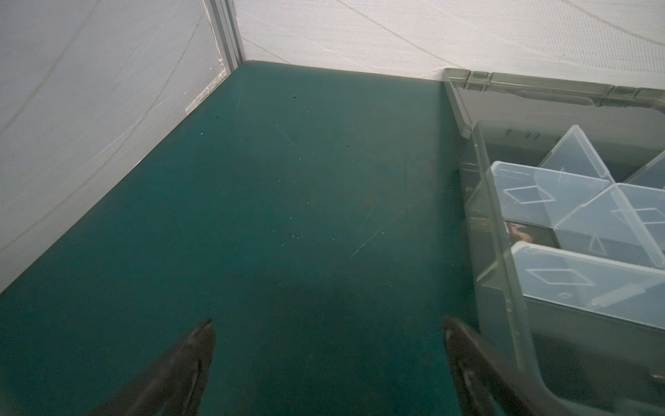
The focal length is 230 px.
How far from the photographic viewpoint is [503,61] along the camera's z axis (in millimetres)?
336

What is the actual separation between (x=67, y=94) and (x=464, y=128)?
0.385 meters

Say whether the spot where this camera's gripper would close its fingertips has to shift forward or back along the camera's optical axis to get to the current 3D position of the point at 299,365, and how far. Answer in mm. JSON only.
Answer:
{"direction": "forward", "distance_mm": 50}

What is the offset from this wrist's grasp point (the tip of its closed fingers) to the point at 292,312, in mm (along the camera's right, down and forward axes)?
(-25, 21, 69)

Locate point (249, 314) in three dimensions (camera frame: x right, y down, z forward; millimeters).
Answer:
(-55, 73, 162)

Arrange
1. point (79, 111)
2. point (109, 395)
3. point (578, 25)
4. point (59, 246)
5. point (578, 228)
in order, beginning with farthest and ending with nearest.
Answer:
point (578, 25) → point (79, 111) → point (59, 246) → point (578, 228) → point (109, 395)

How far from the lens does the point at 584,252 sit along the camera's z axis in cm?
16.5

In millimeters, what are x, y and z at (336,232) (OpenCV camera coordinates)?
(7, 24, 202)

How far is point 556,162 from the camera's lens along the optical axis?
0.665 feet

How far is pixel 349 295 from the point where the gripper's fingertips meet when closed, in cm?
7.8

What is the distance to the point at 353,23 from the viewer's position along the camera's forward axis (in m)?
0.356

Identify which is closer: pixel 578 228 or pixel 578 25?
pixel 578 228

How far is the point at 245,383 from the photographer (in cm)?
13.9

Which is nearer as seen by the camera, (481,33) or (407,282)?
(407,282)

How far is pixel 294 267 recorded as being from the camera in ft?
0.599

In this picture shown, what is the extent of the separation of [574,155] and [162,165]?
1.253ft

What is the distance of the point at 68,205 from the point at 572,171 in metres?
0.462

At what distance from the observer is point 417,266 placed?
18.2 cm

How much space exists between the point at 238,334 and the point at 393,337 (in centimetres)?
10.2

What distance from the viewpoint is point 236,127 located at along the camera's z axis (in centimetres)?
29.5

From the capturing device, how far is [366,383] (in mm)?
139

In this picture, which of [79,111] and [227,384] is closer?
[227,384]

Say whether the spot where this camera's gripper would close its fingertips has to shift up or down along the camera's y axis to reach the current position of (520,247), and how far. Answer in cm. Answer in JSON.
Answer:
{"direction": "up", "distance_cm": 2.8}

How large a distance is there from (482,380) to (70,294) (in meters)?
0.258

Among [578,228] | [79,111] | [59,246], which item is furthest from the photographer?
[79,111]

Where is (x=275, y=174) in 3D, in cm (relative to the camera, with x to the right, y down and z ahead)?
(-5.5, -2.7, 24.3)

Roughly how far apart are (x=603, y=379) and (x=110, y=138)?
0.456 meters
